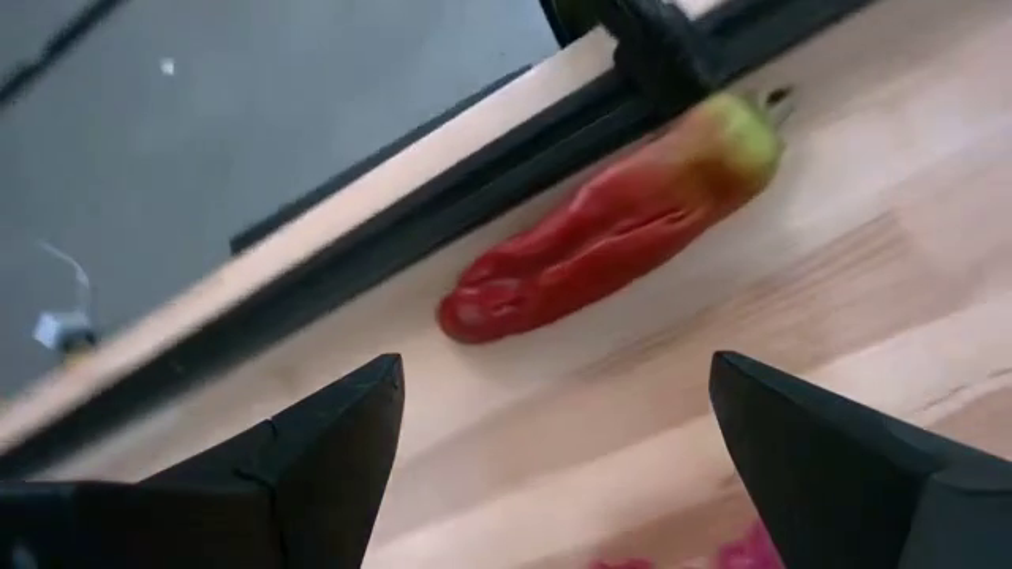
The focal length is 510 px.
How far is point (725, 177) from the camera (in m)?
0.152
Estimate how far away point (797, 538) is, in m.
0.079
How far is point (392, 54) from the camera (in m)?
1.149
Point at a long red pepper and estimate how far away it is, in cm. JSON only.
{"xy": [609, 237], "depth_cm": 16.0}
